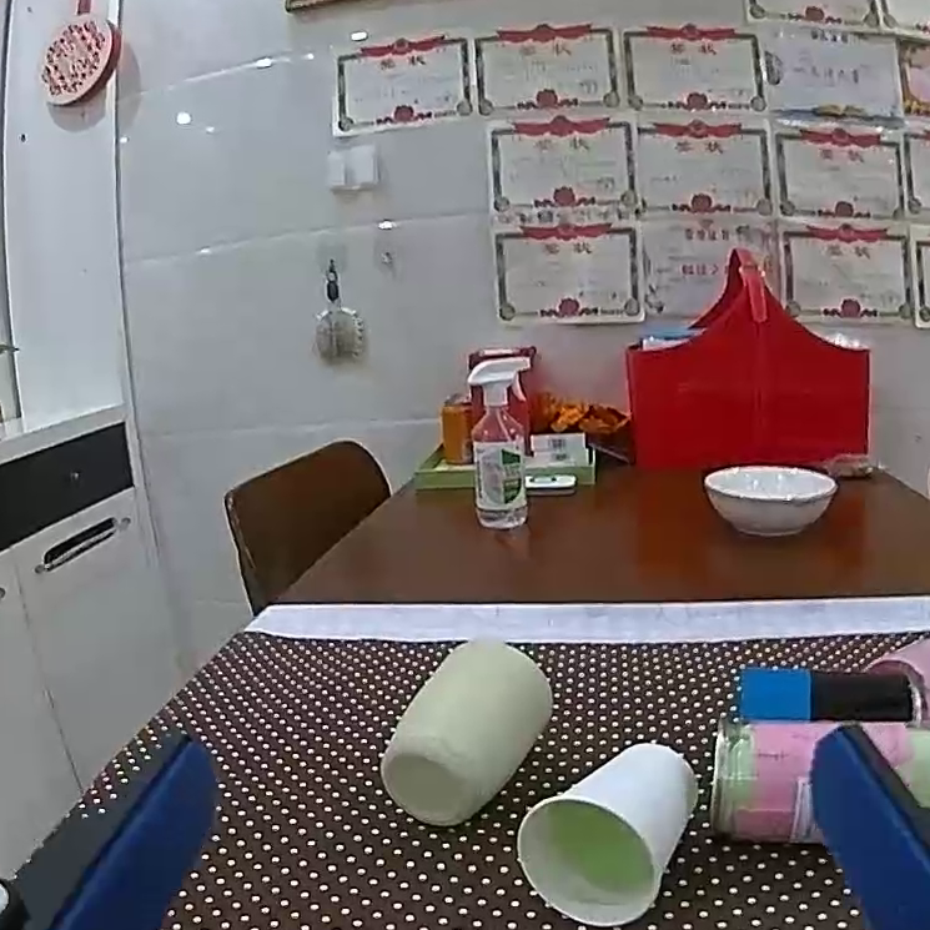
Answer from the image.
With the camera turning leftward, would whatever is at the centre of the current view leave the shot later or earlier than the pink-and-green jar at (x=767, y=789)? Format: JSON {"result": "later"}
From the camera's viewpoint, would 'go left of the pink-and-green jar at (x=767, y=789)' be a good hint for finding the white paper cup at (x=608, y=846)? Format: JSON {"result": "yes"}
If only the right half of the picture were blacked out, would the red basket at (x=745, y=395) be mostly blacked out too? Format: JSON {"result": "yes"}
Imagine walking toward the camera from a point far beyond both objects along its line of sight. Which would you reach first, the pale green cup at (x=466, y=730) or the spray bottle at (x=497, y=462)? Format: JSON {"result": "the spray bottle"}
